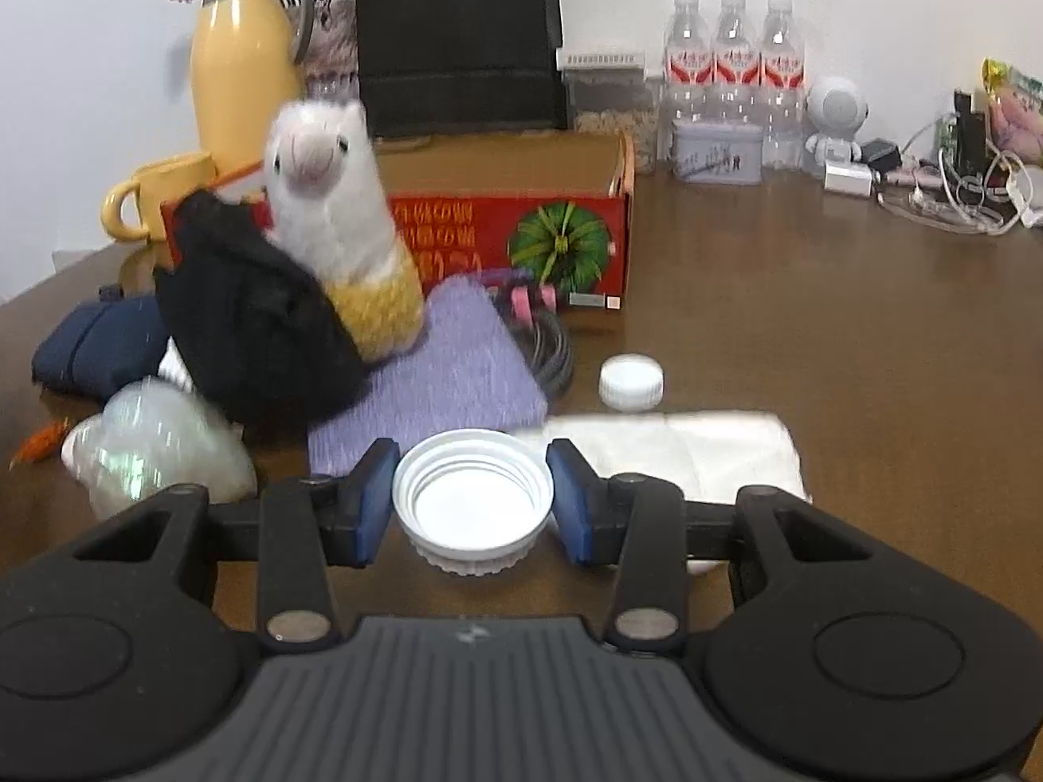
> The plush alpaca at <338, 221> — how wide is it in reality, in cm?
4.9
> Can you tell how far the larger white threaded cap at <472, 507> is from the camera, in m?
0.121
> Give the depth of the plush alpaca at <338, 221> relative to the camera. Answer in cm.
23.2
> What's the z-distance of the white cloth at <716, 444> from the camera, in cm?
20.8
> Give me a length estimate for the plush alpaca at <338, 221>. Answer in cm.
11.9
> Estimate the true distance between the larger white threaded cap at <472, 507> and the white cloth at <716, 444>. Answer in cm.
12.7
